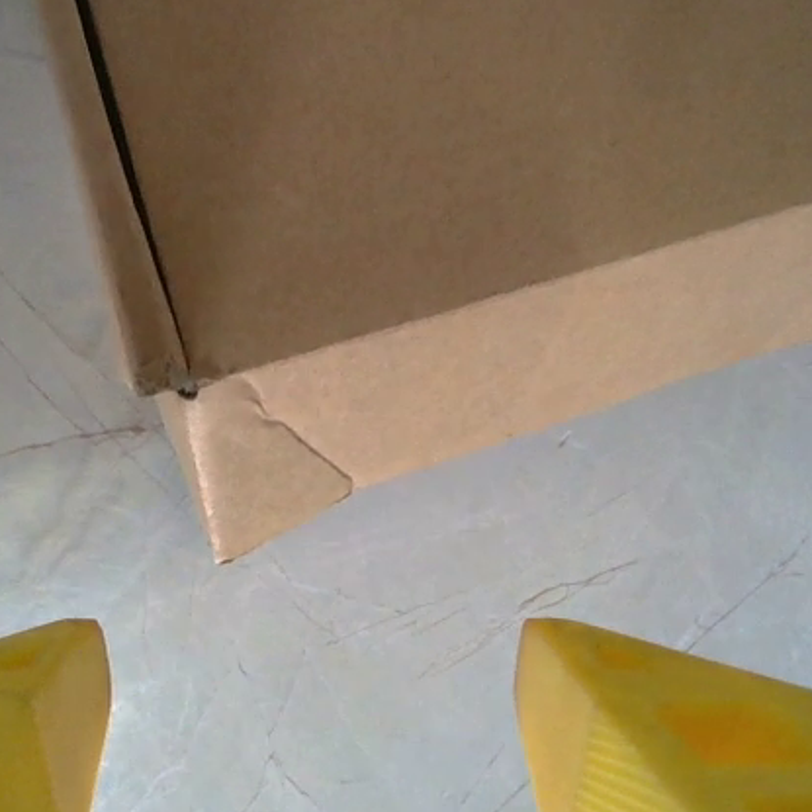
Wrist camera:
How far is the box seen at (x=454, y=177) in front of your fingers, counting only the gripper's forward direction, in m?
0.034
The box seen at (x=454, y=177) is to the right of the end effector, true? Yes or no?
Yes.
